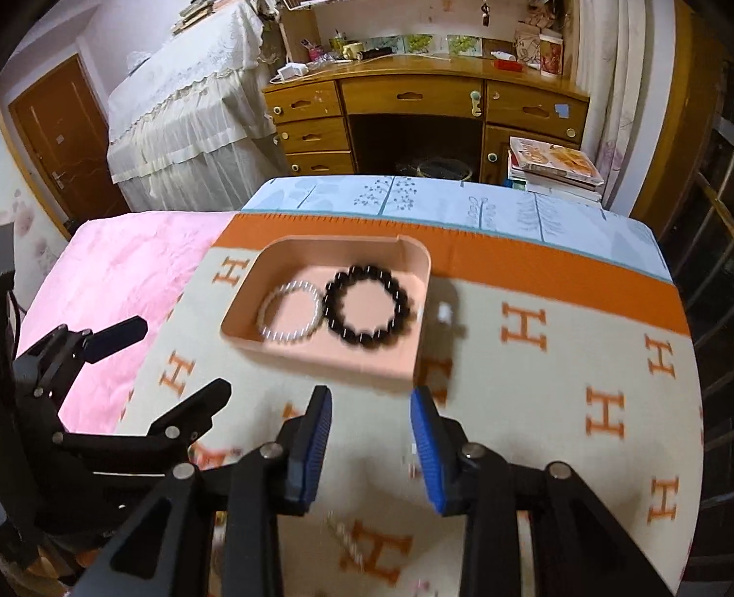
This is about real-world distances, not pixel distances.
[request] Determine the distance from pixel 475,79 to pixel 345,431. A rough figure will do. Spell it out.
[reply] Nine hundred eighty-one millimetres.
[request] Estimate depth: pixel 510,544. A rough figure will do. Spell it out.
[reply] Thirty-nine millimetres.
[request] Give me the range from the camera to pixel 462,92. A rough figure will do. Spell it out.
[reply] Seven hundred forty-two millimetres.
